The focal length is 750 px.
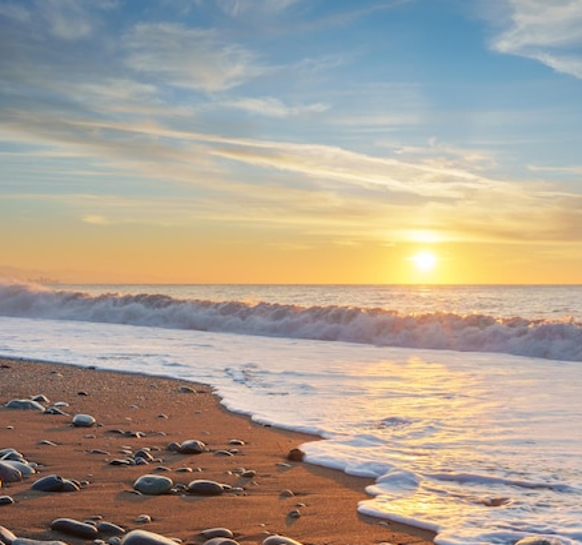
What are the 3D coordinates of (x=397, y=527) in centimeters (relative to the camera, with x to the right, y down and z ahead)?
(56, 135, 389)

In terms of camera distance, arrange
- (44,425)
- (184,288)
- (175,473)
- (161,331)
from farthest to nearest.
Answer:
(184,288) > (161,331) > (44,425) > (175,473)

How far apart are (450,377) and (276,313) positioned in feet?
37.2

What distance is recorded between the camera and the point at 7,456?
16.2 feet

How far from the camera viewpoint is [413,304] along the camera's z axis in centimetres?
3741

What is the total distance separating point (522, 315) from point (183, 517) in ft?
82.6

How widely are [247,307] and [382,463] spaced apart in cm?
1803

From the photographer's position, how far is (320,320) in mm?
20134

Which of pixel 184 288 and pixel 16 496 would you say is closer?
pixel 16 496

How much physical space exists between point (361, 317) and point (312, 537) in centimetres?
1561

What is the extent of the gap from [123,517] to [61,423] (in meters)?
2.96

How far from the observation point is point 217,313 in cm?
2299

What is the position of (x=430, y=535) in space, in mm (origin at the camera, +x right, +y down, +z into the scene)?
(716, 1346, 3748)

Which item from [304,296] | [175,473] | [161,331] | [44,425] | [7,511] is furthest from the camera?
[304,296]

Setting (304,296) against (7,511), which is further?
(304,296)

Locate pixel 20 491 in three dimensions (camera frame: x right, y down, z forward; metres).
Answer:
(-1.49, 1.21, 4.17)

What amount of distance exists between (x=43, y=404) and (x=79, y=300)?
20.4 m

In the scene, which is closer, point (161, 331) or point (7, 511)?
point (7, 511)

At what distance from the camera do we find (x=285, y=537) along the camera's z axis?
357 centimetres

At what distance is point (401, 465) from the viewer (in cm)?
519

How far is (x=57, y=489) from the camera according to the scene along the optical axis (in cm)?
422

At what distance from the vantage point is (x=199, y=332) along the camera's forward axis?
20.8 metres

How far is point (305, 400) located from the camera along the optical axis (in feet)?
27.1
